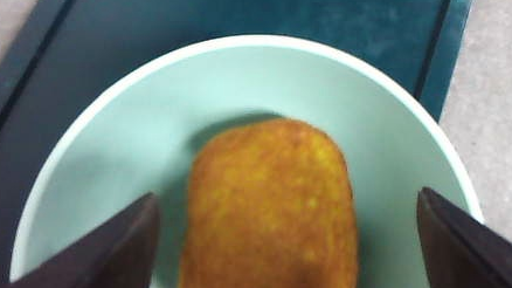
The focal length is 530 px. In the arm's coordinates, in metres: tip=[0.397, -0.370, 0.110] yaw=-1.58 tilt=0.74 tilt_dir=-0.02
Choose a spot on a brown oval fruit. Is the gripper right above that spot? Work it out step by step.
Brown oval fruit: at (267, 282)
Where the gripper would land: (293, 222)
Error right in the picture ≈ -0.008 m
Error up in the picture ≈ -0.016 m
Picture right, in the arm's axes = (cos(yaw), sin(yaw)) = (cos(-1.58), sin(-1.58)) = (-0.009, -1.000)
Picture up, in the arm's axes = (-sin(yaw), cos(yaw)) = (1.000, -0.009)
Move = error right · picture right + error up · picture up = -0.008 · (-0.009, -1.000) + (-0.016) · (1.000, -0.009) = (-0.016, 0.008) m
Goal = tip + move = (0.397, -0.370) + (-0.016, 0.008) = (0.381, -0.362) m
Length of the move = √((-0.016)² + 0.008²) = 0.018 m
Lined up (within 0.02 m)? 0.018 < 0.02, so yes
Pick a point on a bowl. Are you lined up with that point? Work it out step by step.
Bowl: at (135, 142)
Where the gripper would land: (293, 222)
Error right in the picture ≈ -0.048 m
Error up in the picture ≈ 0.026 m
Picture right, in the arm's axes = (cos(yaw), sin(yaw)) = (cos(-1.58), sin(-1.58)) = (-0.009, -1.000)
Picture up, in the arm's axes = (-sin(yaw), cos(yaw)) = (1.000, -0.009)
Move = error right · picture right + error up · picture up = -0.048 · (-0.009, -1.000) + 0.026 · (1.000, -0.009) = (0.026, 0.048) m
Goal = tip + move = (0.397, -0.370) + (0.026, 0.048) = (0.423, -0.322) m
Length of the move = √(0.026² + 0.048²) = 0.055 m
Lined up (within 0.02 m)? 0.055 ≥ 0.02, so no
